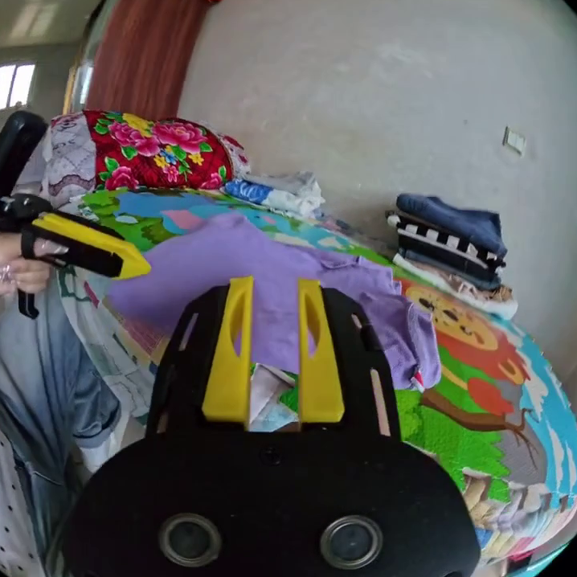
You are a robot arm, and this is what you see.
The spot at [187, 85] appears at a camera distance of 4.8 ft.
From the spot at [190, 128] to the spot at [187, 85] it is 3.1 ft.
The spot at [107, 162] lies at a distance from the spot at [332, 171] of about 4.0 ft.
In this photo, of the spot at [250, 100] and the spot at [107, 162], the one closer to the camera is the spot at [107, 162].
